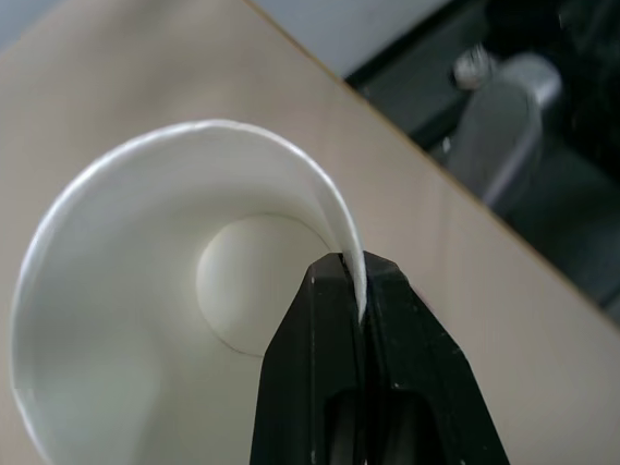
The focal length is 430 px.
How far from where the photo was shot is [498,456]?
0.055 metres

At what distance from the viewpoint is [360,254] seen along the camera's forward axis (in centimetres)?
7.6

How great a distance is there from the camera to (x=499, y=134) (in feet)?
1.507

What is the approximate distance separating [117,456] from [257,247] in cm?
7.0

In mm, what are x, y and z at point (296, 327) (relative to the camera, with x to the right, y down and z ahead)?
(-2, 15, 66)

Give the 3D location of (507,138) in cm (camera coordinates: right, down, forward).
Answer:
(20.7, -9.9, 45.4)

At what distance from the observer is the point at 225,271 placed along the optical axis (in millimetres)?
137

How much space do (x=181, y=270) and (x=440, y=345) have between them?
9.0cm

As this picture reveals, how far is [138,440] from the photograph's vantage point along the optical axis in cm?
8.3

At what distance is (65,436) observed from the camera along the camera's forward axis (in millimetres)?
74

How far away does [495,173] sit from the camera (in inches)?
18.96

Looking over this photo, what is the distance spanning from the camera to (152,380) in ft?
0.339

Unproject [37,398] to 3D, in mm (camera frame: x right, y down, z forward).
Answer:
(-48, 29, 73)

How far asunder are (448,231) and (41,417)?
0.255 metres

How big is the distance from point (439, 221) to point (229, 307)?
191 millimetres

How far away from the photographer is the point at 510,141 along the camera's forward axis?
45.2 cm
